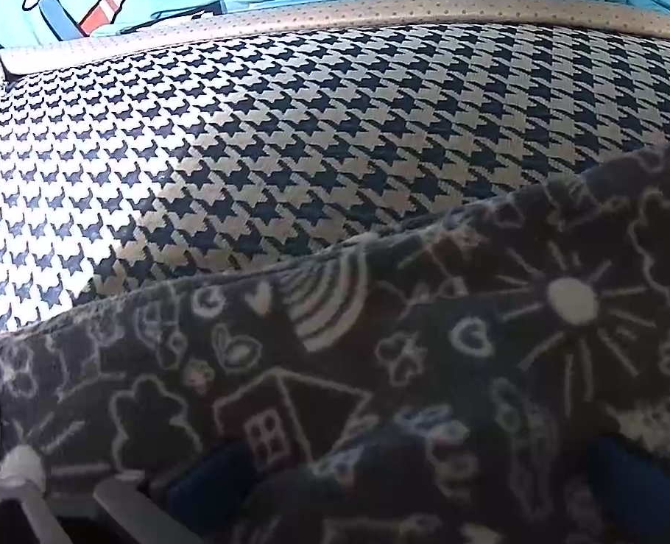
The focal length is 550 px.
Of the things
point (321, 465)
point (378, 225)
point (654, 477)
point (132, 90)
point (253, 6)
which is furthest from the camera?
point (253, 6)

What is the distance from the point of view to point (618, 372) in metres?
0.140

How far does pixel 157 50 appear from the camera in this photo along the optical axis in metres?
0.430

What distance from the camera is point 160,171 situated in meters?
0.302

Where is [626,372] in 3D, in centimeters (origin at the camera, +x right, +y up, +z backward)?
(8.3, -2.8, -14.0)

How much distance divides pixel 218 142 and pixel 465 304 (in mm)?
204

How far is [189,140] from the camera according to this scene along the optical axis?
31.6cm

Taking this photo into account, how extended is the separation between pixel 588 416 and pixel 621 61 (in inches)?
10.35

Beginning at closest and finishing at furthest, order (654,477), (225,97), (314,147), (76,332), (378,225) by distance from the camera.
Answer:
1. (654,477)
2. (76,332)
3. (378,225)
4. (314,147)
5. (225,97)

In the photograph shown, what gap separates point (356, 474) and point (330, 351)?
4.6cm

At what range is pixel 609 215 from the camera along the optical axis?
0.166 meters

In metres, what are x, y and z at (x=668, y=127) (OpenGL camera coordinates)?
(0.173, 0.081, -0.246)

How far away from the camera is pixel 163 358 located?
168 mm

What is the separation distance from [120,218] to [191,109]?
0.099 meters

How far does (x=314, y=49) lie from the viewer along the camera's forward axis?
1.195ft

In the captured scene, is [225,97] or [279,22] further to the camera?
[279,22]

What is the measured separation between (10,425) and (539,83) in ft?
0.996

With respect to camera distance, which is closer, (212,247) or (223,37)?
(212,247)

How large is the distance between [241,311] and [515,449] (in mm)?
96

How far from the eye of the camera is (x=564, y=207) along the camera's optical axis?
0.172 m

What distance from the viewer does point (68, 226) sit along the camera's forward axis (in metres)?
0.288

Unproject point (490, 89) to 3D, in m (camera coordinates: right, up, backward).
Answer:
(0.085, 0.105, -0.291)
